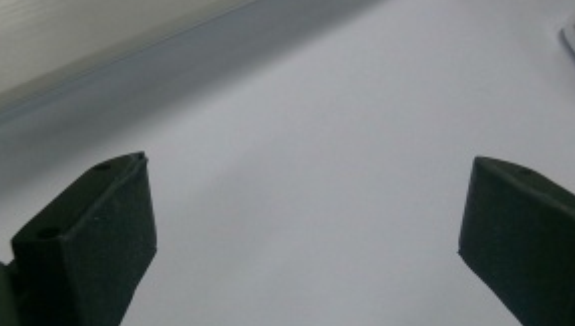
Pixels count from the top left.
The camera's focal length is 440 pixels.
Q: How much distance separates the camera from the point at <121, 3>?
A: 10.1 inches.
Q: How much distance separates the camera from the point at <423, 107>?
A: 11.4 inches.
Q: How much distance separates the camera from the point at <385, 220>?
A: 9.2 inches.
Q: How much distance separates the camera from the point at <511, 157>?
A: 11.2 inches.
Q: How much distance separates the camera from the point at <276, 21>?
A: 11.7 inches.
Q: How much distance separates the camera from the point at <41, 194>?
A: 7.7 inches.
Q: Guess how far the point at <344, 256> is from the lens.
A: 8.5 inches.
